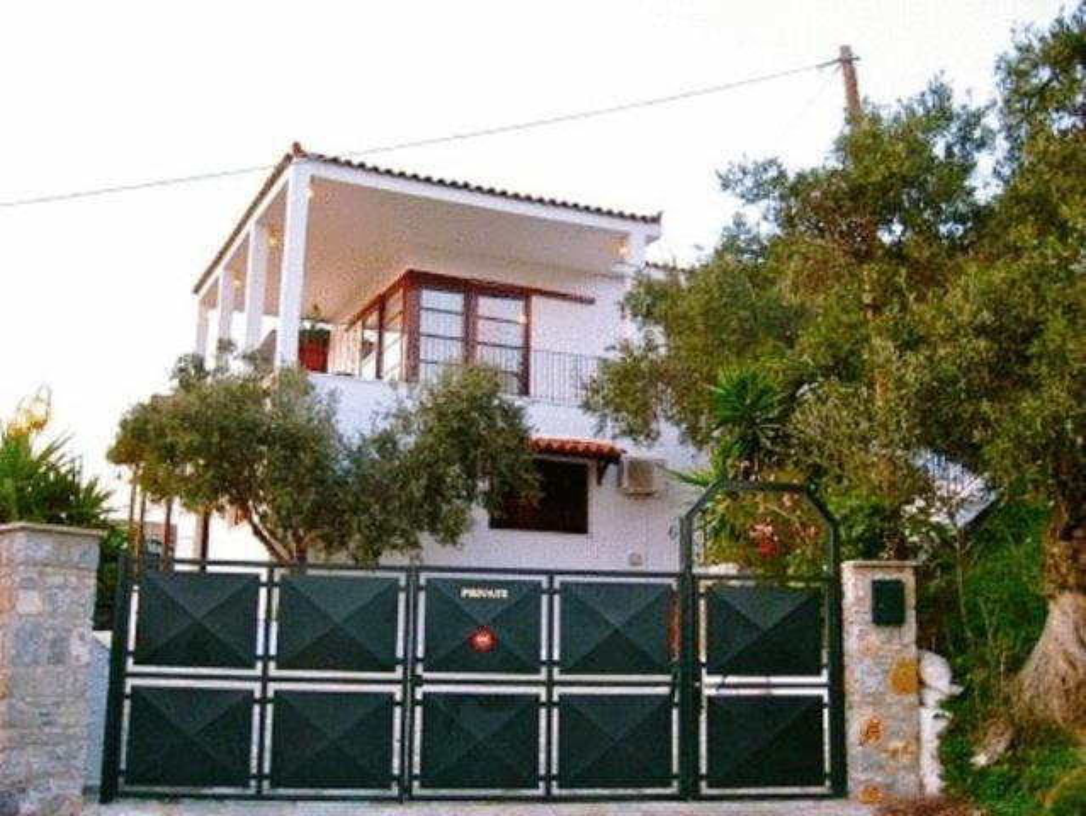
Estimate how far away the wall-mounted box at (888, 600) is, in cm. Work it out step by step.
Endpoints: (888, 578), (888, 627)
Actual span ≈ 36.7 cm
Span in pixels = 627 − 578 = 49 px
Focal length ≈ 1210 px
Distance from the camera = focal length × actual span ÷ span in pixels = 1210 × 36.7 ÷ 49 = 906.3 cm
